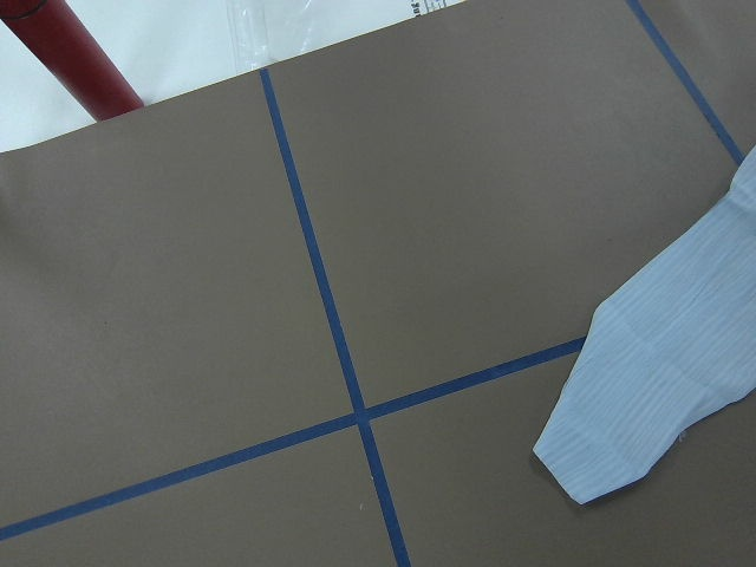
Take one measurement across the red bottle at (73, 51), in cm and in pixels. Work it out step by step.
Real span: about 6.1 cm
Edge pixels: (51, 72), (90, 36)
Span in the image = sqrt((90 - 51)^2 + (72 - 36)^2) = 53 px
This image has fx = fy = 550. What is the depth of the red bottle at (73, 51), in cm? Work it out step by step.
Distance from the camera = focal length * real span / span in the image = 550 * 6.1 / 53 = 63.3 cm
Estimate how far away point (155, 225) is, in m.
0.556
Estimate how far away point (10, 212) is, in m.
0.583
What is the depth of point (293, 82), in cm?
60.1
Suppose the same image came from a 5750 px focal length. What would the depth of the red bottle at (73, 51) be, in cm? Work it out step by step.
Distance from the camera = focal length * real span / span in the image = 5750 * 6.1 / 53 = 661.8 cm
